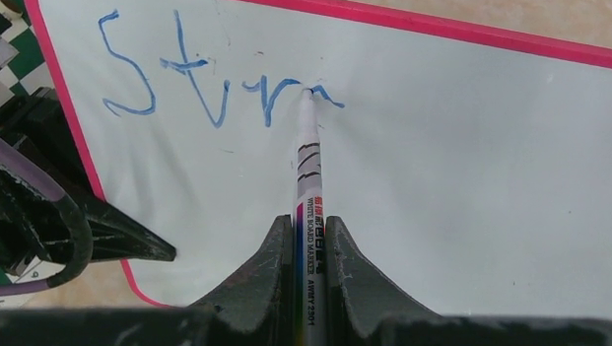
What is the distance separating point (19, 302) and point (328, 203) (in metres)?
0.325

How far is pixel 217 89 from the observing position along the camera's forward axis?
201 mm

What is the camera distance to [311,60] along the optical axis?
180 millimetres

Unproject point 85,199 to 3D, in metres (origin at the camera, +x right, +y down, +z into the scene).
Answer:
(-0.136, 0.016, 0.269)

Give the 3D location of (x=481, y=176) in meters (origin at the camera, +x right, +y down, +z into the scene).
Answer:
(0.085, 0.002, 0.202)

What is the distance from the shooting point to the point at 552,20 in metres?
0.385

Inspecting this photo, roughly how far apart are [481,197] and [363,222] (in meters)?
0.066

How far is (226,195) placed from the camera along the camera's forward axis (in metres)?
0.251

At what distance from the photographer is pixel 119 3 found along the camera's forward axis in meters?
0.181

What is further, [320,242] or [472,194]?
[472,194]

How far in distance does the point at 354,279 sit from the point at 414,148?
0.399 ft

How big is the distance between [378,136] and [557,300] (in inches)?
6.30

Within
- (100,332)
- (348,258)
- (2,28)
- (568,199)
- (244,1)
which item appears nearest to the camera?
(100,332)

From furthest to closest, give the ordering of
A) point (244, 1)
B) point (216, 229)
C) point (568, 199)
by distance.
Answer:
1. point (216, 229)
2. point (568, 199)
3. point (244, 1)

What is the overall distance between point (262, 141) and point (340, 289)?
14.1 centimetres

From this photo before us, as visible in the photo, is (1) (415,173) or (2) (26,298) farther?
(2) (26,298)

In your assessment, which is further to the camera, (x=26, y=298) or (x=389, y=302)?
(x=26, y=298)

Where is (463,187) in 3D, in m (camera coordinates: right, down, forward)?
(0.079, 0.007, 0.209)

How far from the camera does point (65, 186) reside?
0.864 ft

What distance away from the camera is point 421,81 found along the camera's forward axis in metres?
0.175

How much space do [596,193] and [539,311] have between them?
4.08 inches

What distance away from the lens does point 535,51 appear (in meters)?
0.157

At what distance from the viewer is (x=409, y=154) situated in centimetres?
20.2
